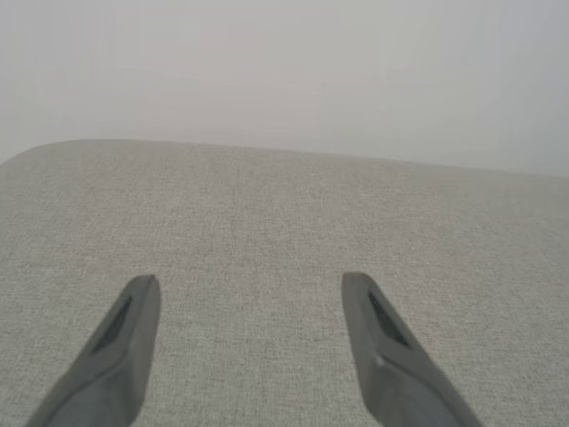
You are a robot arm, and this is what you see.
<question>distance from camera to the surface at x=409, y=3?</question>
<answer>The depth is 60.9 cm.</answer>
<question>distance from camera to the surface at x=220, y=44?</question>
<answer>The depth is 63.0 cm.</answer>
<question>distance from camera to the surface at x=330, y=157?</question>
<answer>The depth is 48.8 cm.</answer>
